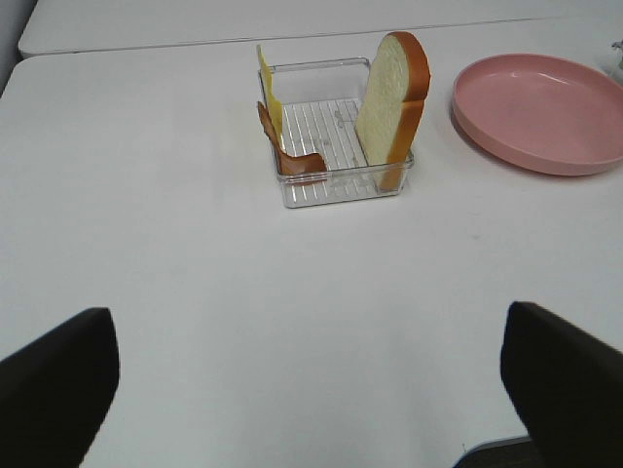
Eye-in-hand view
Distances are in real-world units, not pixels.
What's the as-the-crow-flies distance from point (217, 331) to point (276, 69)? 31.9 centimeters.
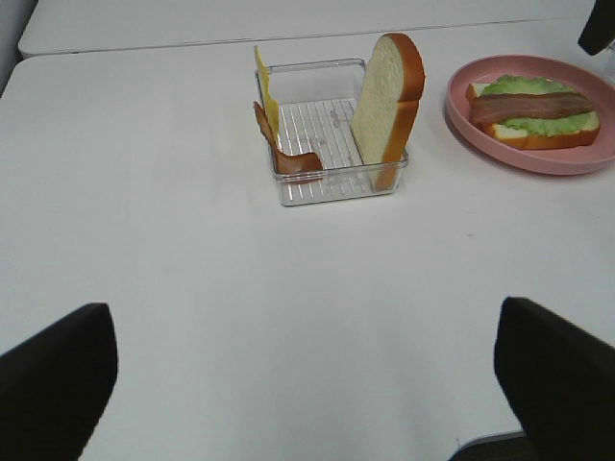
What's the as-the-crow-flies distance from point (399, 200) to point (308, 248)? 11.3 centimeters.
